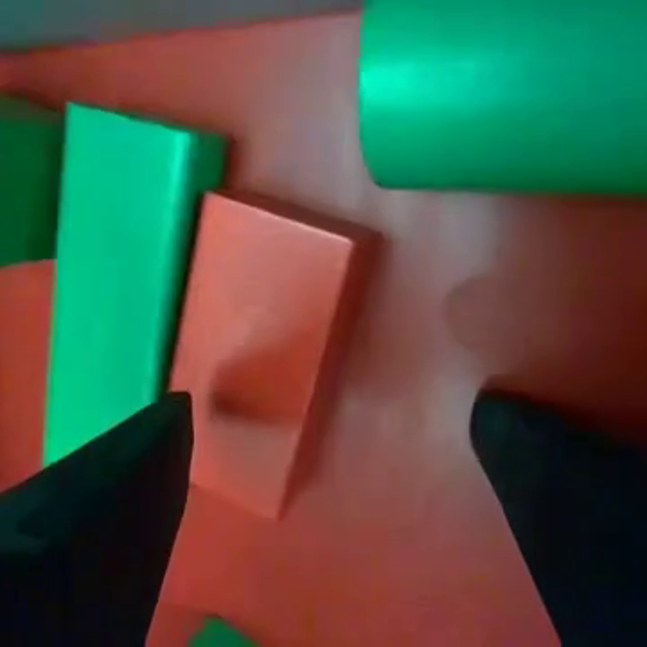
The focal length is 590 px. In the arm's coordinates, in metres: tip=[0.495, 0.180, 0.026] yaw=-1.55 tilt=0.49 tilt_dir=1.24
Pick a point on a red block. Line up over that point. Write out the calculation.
Red block: at (268, 351)
Spot straight below the gripper: (380, 399)
Error right in the picture ≈ -0.016 m
Error up in the picture ≈ 0.013 m
Picture right, in the arm's axes = (cos(yaw), sin(yaw)) = (cos(-1.55), sin(-1.55)) = (0.021, -1.000)
Picture up, in the arm's axes = (-sin(yaw), cos(yaw)) = (1.000, 0.021)
Move = error right × picture right + error up × picture up = -0.016 × (0.021, -1.000) + 0.013 × (1.000, 0.021) = (0.013, 0.016) m
New position = tip + move = (0.495, 0.180) + (0.013, 0.016) = (0.508, 0.196) m
Distance to move = √(0.013² + 0.016²) = 0.021 m
Lined up before the move (within 0.02 m)? 0.021 ≥ 0.02, so no
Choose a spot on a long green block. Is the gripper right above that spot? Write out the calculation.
Long green block: at (114, 270)
Spot straight below the gripper: (380, 399)
Error right in the picture ≈ -0.049 m
Error up in the picture ≈ 0.027 m
Picture right, in the arm's axes = (cos(yaw), sin(yaw)) = (cos(-1.55), sin(-1.55)) = (0.021, -1.000)
Picture up, in the arm's axes = (-sin(yaw), cos(yaw)) = (1.000, 0.021)
Move = error right × picture right + error up × picture up = -0.049 × (0.021, -1.000) + 0.027 × (1.000, 0.021) = (0.026, 0.050) m
New position = tip + move = (0.495, 0.180) + (0.026, 0.050) = (0.521, 0.230) m
Distance to move = √(0.026² + 0.050²) = 0.056 m
Lined up (within 0.02 m)? 0.056 ≥ 0.02, so no
